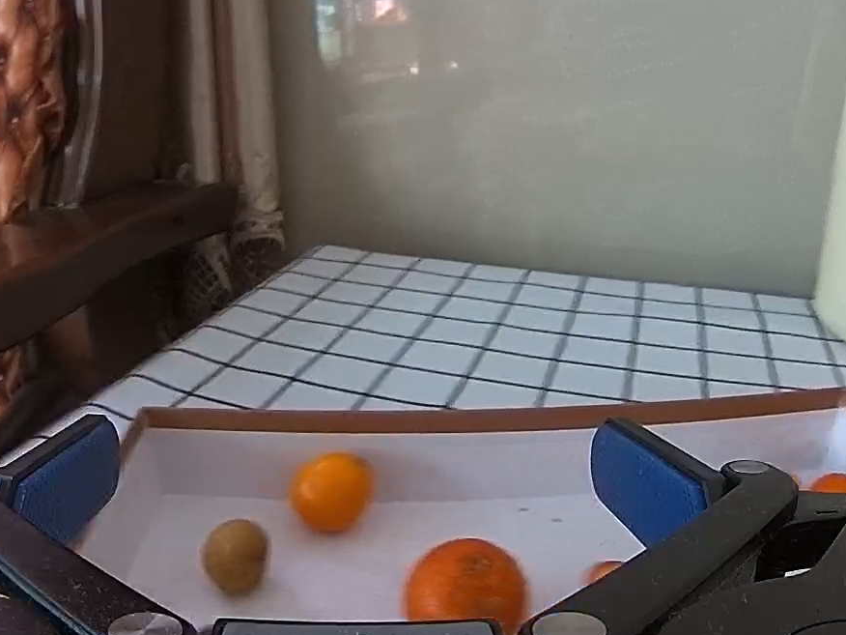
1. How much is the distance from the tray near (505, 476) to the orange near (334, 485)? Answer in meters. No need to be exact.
0.07 meters
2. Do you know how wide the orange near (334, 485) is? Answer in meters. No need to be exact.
0.03 meters
